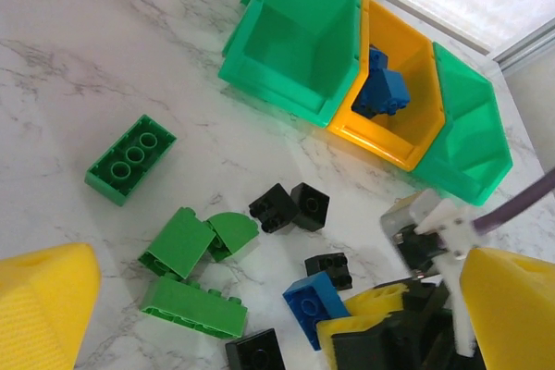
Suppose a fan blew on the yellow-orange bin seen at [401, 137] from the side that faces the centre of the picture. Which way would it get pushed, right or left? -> right
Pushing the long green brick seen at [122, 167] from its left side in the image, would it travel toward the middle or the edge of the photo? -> the middle
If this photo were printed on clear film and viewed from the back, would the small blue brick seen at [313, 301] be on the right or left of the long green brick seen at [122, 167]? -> left
